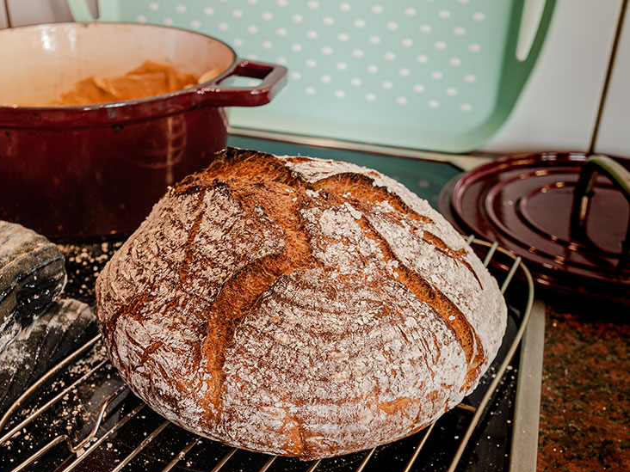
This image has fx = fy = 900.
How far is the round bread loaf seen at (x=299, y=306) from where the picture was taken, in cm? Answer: 48.5cm
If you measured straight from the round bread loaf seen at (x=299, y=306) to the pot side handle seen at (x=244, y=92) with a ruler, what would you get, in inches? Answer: 8.3in
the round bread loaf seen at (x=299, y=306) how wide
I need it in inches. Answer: 8.9in
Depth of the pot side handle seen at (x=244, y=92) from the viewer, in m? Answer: 0.636m
